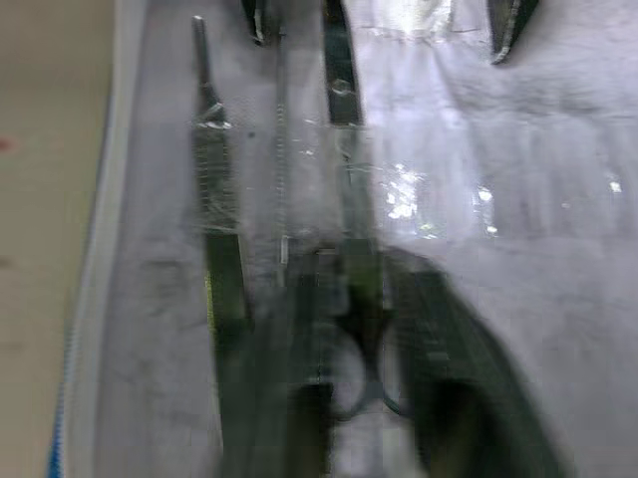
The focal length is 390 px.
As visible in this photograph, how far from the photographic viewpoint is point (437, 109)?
0.112m

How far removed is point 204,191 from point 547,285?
0.094 meters

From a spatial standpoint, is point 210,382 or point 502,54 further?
point 502,54

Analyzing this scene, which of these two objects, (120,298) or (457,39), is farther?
(457,39)

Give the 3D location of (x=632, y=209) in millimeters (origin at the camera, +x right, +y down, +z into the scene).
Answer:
(88, -7, 107)

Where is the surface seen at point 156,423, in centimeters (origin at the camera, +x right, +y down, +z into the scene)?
(-3.7, 4.3, 8.8)

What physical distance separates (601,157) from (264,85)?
0.099 metres

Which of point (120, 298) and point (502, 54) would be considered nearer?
point (120, 298)

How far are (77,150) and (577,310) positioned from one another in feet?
0.452

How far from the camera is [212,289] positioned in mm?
96

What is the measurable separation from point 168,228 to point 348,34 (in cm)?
7.8

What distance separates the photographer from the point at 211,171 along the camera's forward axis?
0.105m

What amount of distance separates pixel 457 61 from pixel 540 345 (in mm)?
83

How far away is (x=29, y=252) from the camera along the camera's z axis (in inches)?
3.75

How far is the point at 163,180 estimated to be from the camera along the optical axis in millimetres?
103

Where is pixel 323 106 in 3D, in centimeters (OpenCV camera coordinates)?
(0.2, -3.7, 11.1)

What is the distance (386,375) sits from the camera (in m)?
0.093

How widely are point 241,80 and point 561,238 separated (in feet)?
0.326

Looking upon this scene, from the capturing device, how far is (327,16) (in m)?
0.118

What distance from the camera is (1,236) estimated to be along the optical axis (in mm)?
96

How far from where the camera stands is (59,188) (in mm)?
99
